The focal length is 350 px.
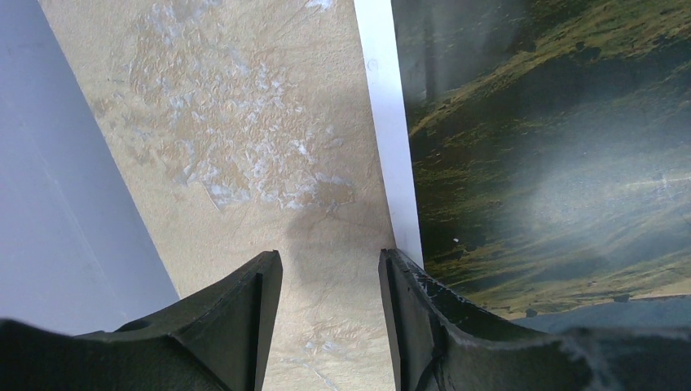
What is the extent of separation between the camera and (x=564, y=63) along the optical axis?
0.357 ft

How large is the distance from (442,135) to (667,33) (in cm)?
6.8

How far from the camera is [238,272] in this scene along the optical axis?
11.3 centimetres

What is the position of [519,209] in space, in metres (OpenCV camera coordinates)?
(0.062, 0.004, 0.128)

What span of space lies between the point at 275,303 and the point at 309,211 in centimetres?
4.1

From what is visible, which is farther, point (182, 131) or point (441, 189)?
point (182, 131)

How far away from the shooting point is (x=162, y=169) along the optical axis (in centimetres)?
17.0

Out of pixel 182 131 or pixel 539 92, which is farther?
pixel 182 131

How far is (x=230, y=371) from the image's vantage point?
85 millimetres

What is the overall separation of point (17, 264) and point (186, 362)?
0.20m

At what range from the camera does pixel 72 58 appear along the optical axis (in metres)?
0.16

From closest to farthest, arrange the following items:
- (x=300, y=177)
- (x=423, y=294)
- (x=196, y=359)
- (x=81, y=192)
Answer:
(x=196, y=359), (x=423, y=294), (x=300, y=177), (x=81, y=192)

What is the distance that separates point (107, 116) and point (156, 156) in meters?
0.03

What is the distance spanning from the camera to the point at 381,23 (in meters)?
0.12

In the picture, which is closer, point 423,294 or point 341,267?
point 423,294

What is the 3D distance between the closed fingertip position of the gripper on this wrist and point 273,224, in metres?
0.03

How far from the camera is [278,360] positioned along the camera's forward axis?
0.638ft

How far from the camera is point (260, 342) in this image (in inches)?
4.46

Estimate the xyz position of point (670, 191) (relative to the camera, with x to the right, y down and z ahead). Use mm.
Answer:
(104, -2, 113)

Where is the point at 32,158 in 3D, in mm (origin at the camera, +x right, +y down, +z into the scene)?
(-172, -22, 187)

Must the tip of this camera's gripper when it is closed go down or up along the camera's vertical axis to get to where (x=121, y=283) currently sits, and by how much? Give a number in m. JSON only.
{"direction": "down", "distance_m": 0.027}

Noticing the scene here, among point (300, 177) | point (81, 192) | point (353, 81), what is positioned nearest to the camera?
point (353, 81)

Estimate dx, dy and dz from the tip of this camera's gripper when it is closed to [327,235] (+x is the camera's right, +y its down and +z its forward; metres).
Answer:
(-0.003, -0.009, 0.008)

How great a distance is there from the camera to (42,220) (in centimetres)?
19.5

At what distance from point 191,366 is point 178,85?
4.97 inches

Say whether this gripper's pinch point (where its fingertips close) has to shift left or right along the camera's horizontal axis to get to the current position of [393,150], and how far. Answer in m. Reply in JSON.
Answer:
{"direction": "right", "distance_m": 0.024}

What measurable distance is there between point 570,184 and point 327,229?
0.10 m
